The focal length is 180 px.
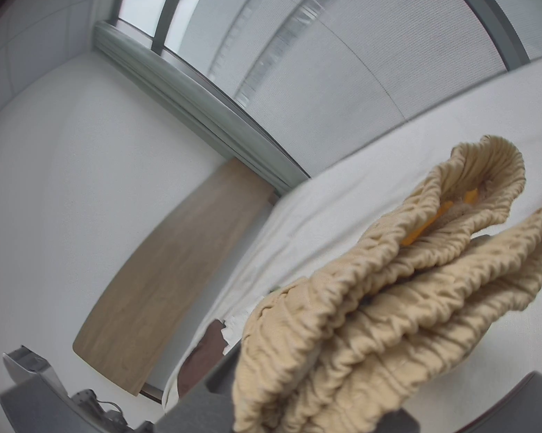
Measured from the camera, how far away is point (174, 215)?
0.940 meters

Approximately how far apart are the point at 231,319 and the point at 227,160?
3.651ft

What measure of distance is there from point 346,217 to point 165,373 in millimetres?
1072

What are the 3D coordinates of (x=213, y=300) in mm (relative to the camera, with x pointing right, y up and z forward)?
(-314, -440, 880)

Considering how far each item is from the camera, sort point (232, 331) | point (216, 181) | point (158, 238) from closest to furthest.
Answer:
point (232, 331), point (158, 238), point (216, 181)

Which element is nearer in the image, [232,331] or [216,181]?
[232,331]

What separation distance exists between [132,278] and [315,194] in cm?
97.9

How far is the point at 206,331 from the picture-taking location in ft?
1.694

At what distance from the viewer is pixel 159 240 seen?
857mm

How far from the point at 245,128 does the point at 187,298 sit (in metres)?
1.021

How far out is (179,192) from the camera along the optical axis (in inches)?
41.69

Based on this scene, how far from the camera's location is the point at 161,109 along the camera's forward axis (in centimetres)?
116.4

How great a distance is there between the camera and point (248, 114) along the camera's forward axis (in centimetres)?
114.5

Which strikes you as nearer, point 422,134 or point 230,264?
point 422,134

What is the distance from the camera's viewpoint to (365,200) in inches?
18.58

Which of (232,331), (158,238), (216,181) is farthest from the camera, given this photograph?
(216,181)

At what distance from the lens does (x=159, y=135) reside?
1104 mm

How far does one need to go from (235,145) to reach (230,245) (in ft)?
2.157

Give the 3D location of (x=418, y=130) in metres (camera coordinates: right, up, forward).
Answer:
(0.524, 0.328, 0.497)

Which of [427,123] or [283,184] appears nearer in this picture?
[427,123]

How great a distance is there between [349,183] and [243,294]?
0.590 m

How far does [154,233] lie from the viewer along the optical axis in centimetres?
85.5

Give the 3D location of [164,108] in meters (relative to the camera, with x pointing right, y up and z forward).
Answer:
(-0.822, 0.837, 1.178)
